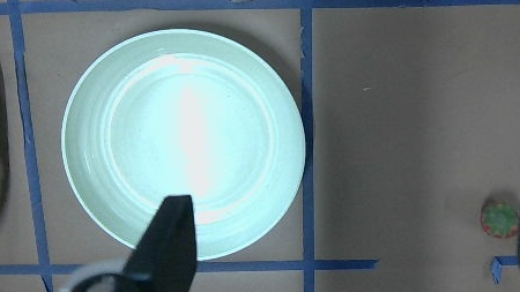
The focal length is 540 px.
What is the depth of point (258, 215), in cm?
46.0
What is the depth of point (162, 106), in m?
0.451
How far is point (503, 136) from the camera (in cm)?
46.6
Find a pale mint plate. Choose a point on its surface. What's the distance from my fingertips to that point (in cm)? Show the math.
Where the fingertips would meet: at (355, 208), depth ≈ 15.9 cm
Pale mint plate: at (180, 111), depth ≈ 45.2 cm
Ahead = object depth - fingertip depth = 45.2 - 15.9 = 29.3 cm
Right of the fingertips ≈ -12.5 cm
Down from the fingertips ≈ -1.0 cm
Straight-line distance = √(ahead² + right² + down²) = √(29.3² + (-12.5)² + (-1.0)²) = 31.9 cm
